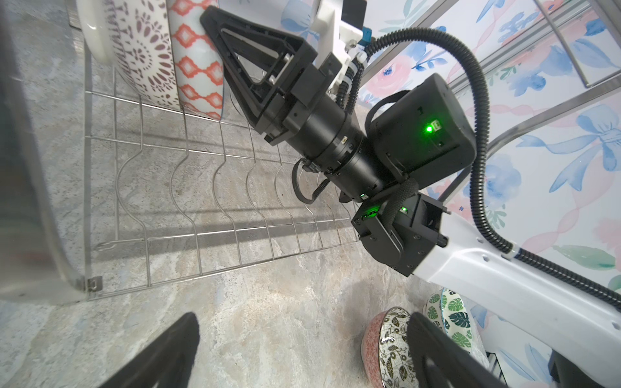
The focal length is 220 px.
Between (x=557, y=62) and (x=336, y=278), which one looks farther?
(x=557, y=62)

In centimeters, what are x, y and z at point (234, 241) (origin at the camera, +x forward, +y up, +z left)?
(26.5, -4.9, 8.7)

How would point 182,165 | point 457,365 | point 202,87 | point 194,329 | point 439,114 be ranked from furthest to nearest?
point 182,165 > point 202,87 > point 439,114 > point 194,329 > point 457,365

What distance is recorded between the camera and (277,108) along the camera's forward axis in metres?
0.17

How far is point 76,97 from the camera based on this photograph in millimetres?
214

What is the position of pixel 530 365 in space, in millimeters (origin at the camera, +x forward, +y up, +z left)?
(571, -409, -595)

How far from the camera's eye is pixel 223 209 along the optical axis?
26.8 cm

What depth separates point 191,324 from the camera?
0.09 metres

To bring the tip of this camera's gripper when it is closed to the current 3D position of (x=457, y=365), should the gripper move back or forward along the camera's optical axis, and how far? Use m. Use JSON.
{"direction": "back", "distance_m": 0.029}

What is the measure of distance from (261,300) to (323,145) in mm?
189

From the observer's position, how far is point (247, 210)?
0.29 metres

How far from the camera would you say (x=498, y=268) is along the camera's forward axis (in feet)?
0.59

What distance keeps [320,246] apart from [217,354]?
0.608 ft

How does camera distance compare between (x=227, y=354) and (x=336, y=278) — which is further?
(x=336, y=278)

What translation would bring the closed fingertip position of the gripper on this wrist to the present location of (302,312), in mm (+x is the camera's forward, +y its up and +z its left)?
(198, -91, 3)

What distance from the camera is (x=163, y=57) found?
165 mm

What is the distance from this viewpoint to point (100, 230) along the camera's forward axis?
194 mm

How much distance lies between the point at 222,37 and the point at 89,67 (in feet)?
0.56

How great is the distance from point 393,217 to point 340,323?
0.20 m

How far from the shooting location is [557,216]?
1.756 feet

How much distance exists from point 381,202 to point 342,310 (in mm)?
204

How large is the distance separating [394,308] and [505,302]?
0.515 ft

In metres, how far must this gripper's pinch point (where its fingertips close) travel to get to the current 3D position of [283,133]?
0.13

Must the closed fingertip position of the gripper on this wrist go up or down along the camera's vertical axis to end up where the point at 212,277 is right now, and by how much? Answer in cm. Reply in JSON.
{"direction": "down", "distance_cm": 2.9}

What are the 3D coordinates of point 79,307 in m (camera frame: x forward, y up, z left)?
(0.172, -0.080, 0.180)

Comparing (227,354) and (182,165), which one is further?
(182,165)

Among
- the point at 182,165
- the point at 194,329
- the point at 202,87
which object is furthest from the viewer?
the point at 182,165
